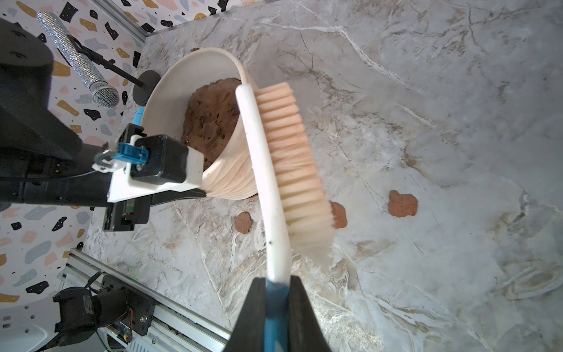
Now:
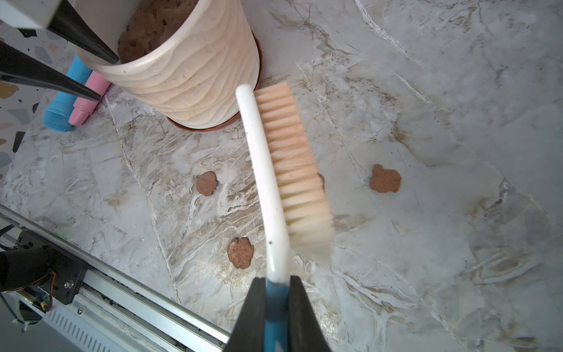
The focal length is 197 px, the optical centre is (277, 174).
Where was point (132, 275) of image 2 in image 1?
[191, 308]
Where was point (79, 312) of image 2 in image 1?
[153, 343]
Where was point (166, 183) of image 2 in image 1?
[210, 225]
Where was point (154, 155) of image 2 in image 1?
[197, 202]
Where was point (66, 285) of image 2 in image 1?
[141, 320]
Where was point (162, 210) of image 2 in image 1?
[209, 249]
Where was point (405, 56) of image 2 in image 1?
[405, 87]
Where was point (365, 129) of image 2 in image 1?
[377, 159]
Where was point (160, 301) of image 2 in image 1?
[216, 330]
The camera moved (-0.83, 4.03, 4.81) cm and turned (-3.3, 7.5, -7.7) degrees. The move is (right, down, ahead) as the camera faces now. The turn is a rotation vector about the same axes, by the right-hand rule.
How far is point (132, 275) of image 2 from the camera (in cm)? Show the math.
Same point in image 1: (191, 308)
Lens distortion: small, but non-square pixels can throw off triangulation
Estimated depth ≈ 34.6 cm
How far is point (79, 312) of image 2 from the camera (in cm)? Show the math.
Same point in image 1: (153, 343)
Lens distortion: small, but non-square pixels can throw off triangulation
Estimated depth ≈ 34.8 cm
